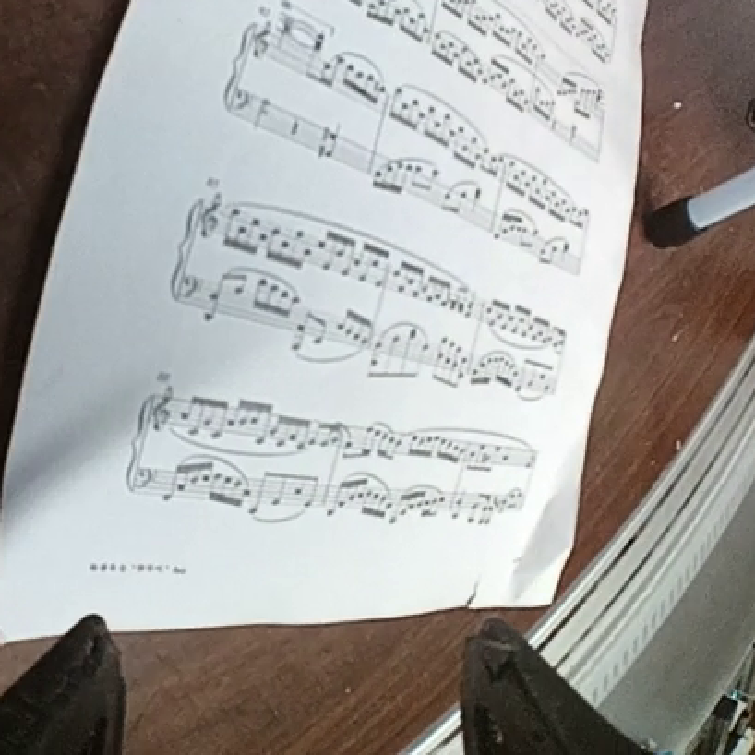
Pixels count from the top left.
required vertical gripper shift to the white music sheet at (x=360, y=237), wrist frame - 0.042 m up
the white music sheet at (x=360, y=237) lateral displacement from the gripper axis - 0.018 m to the right
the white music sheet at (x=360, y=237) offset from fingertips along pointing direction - 0.098 m
